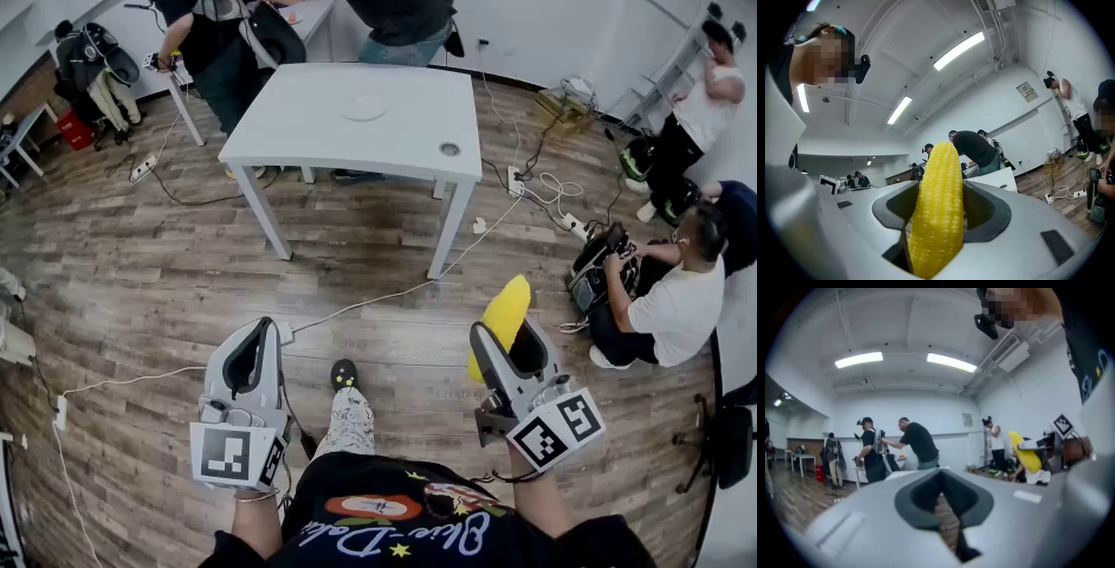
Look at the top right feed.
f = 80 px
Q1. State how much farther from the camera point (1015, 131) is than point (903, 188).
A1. 1.66 metres

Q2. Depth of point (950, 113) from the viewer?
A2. 2.92 metres

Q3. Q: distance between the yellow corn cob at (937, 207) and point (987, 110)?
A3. 2.69 metres

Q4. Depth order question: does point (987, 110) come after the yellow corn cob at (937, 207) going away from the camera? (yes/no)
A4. Yes

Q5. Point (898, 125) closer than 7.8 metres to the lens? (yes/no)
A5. Yes

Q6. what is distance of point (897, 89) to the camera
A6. 2.12 metres

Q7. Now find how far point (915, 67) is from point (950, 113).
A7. 1.83 metres

